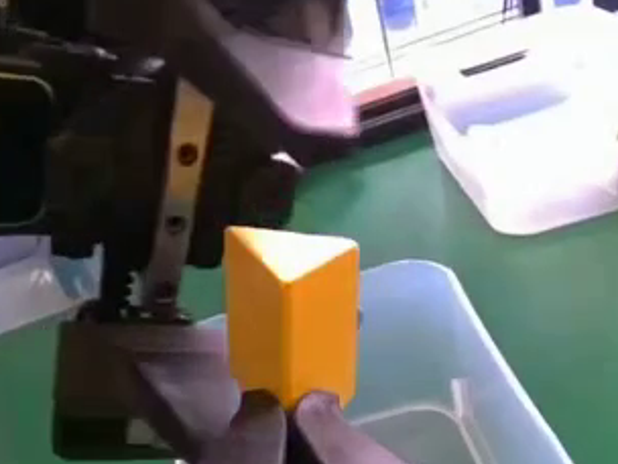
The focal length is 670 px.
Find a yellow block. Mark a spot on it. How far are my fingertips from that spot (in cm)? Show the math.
Where the fingertips would meet: pixel (292, 422), depth ≈ 10.9 cm
Yellow block: pixel (291, 271), depth ≈ 10.4 cm
Forward = object depth - fingertip depth = 10.4 - 10.9 = -0.5 cm
Right of the fingertips ≈ -0.1 cm
Down from the fingertips ≈ -2.4 cm
Straight-line distance = √(forward² + right² + down²) = √((-0.5)² + (-0.1)² + (-2.4)²) = 2.5 cm
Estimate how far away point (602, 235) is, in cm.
40.9
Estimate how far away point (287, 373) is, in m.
0.103
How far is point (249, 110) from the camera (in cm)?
11.2
